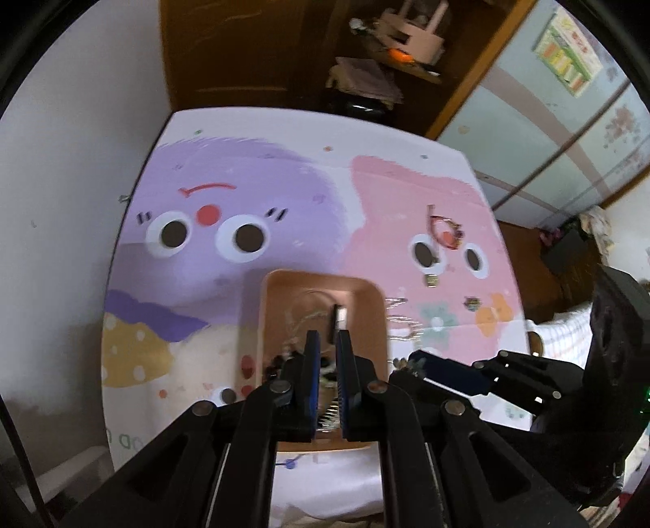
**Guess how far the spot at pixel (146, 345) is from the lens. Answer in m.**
roughly 0.223 m

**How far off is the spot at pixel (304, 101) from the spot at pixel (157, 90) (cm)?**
roughly 88.1 cm

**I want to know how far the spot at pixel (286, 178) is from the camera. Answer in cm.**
roughly 34.5 cm

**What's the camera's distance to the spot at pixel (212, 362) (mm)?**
roughly 239 mm

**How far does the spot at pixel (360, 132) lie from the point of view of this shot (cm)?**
roughly 43.0 cm

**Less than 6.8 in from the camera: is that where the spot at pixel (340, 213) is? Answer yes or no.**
no

